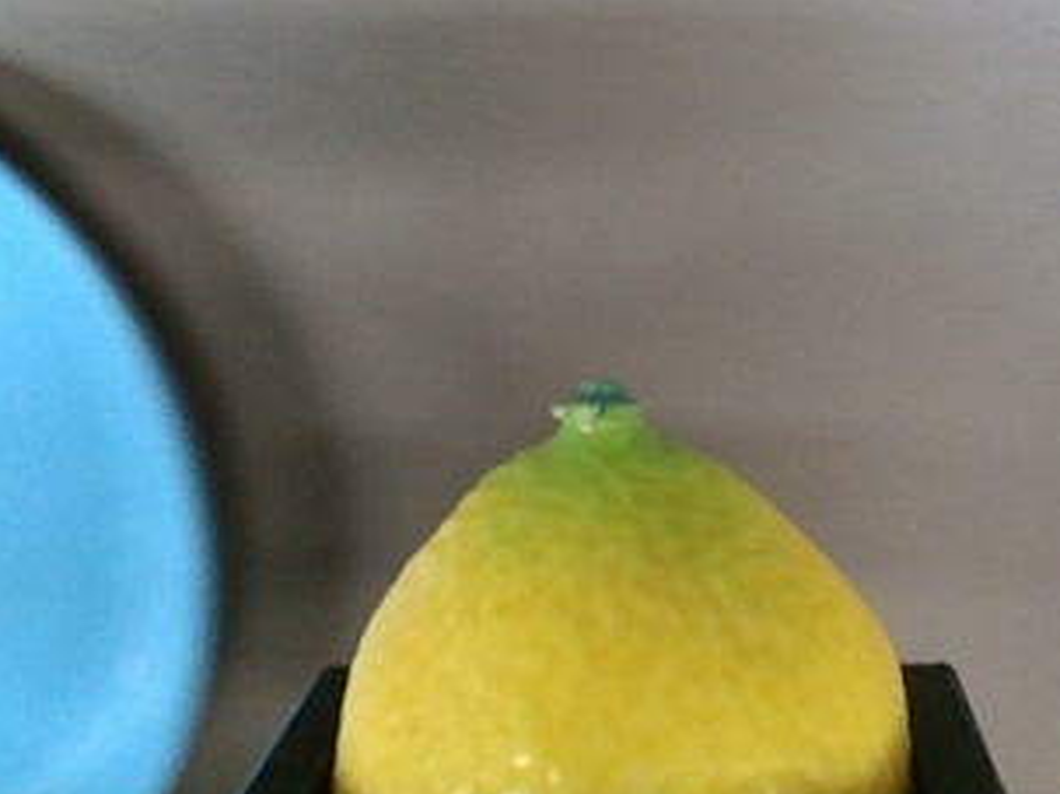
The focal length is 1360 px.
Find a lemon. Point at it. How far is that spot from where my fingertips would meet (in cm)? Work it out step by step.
Where the fingertips would meet: at (640, 715), depth ≈ 16.4 cm
Lemon: at (624, 767), depth ≈ 11.0 cm
Forward = object depth - fingertip depth = 11.0 - 16.4 = -5.4 cm
Right of the fingertips ≈ 0.2 cm
Down from the fingertips ≈ -1.5 cm
Distance = sqrt(forward^2 + right^2 + down^2) = sqrt((-5.4)^2 + 0.2^2 + (-1.5)^2) = 5.6 cm
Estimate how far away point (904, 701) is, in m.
0.14
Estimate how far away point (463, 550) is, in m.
0.13
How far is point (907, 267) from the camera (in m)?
0.25
